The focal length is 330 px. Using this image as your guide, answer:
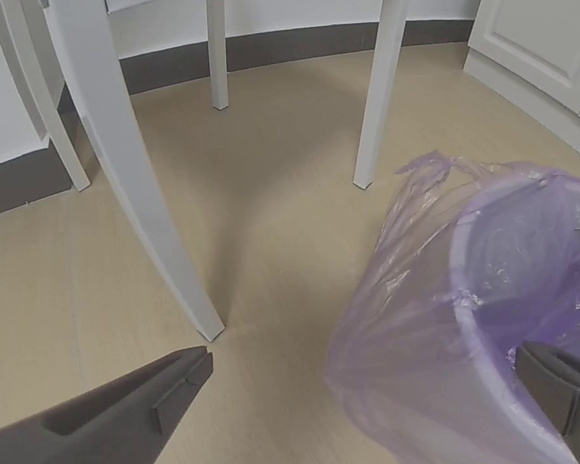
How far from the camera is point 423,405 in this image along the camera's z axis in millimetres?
159

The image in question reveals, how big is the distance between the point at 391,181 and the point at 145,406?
21.46 inches

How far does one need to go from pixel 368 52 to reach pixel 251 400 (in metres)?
0.97

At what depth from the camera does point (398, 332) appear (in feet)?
0.59

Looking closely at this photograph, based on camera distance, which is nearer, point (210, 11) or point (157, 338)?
point (157, 338)

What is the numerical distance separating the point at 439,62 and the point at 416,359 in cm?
102.9

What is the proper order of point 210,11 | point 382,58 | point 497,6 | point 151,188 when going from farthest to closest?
1. point 497,6
2. point 210,11
3. point 382,58
4. point 151,188

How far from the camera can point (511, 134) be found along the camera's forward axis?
0.66 meters

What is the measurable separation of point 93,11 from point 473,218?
240 millimetres

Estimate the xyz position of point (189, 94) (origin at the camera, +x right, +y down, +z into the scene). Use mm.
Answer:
(-245, -313, 736)

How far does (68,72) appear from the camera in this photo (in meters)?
0.14

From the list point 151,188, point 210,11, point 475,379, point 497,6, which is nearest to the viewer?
point 475,379

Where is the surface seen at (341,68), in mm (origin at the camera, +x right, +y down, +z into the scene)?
(130, -447, 833)

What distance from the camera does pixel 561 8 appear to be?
48.9cm

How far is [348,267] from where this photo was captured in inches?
17.87

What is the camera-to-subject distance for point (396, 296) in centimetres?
19.3

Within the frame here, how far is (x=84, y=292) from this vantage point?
433 mm

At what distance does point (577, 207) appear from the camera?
0.693 feet

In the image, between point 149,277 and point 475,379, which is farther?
point 149,277

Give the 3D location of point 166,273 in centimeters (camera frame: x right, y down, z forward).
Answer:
(-10.1, 3.5, 27.3)

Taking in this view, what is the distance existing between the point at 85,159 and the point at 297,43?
59.7 cm

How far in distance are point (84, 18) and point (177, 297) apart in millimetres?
249

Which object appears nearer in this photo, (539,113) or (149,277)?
(149,277)
